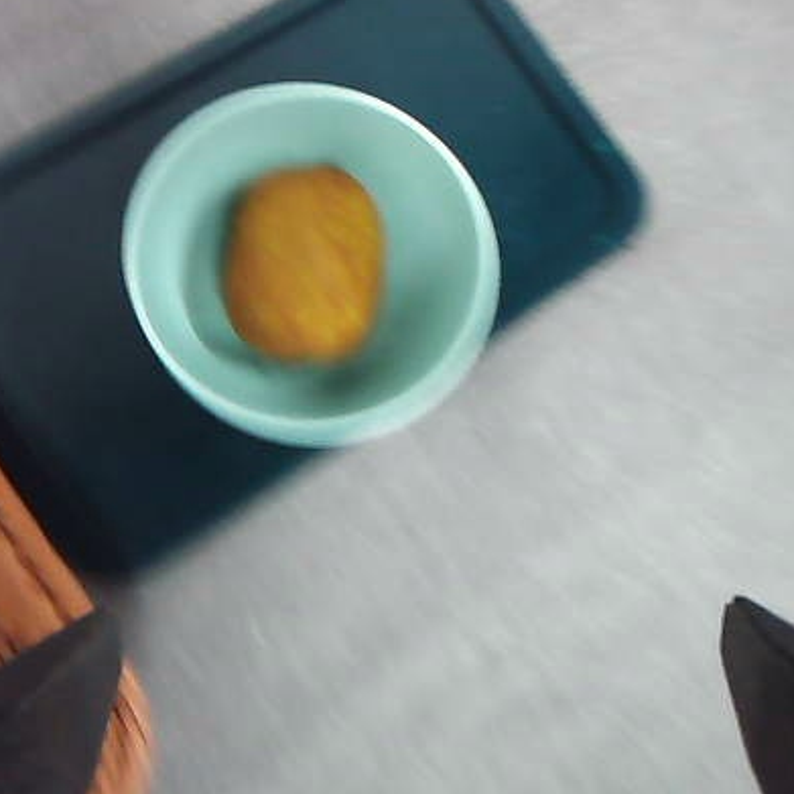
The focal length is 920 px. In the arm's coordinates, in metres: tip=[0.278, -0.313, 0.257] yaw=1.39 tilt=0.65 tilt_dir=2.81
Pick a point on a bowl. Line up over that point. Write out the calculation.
Bowl: pixel (431, 334)
Where the gripper would land: (360, 659)
Gap right in the image ≈ 0.021 m
Gap up in the image ≈ 0.111 m
Image right, in the arm's axes = (cos(yaw), sin(yaw)) = (cos(1.39), sin(1.39)) = (0.180, 0.984)
Image up, in the arm's axes = (-sin(yaw), cos(yaw)) = (-0.984, 0.180)
Move = gap right × image right + gap up × image up = 0.021 × (0.180, 0.984) + 0.111 × (-0.984, 0.180) = (-0.105, 0.041) m
Goal = tip + move = (0.278, -0.313) + (-0.105, 0.041) = (0.173, -0.272) m
Length of the move = √((-0.105)² + 0.041²) = 0.113 m
Lined up before moving (within 0.02 m)? 0.113 ≥ 0.02, so no
